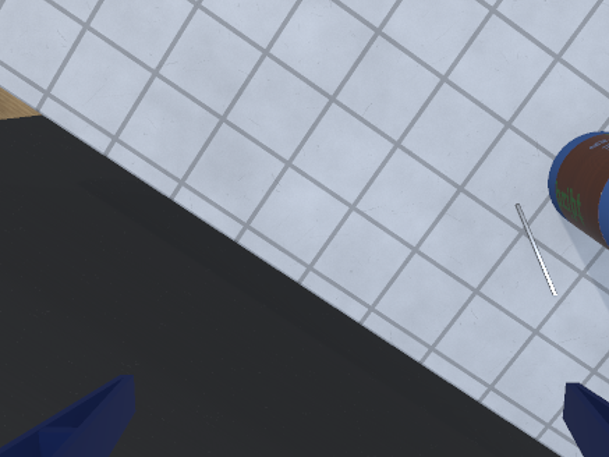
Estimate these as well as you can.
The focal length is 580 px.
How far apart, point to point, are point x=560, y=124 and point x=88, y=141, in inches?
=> 11.6 in.
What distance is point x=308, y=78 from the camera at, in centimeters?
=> 35.2 cm.
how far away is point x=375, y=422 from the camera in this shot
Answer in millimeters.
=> 663 mm.
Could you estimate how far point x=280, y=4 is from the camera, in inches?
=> 13.5 in.
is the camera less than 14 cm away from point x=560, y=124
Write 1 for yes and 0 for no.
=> 0
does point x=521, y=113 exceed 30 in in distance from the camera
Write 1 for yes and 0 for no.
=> 0
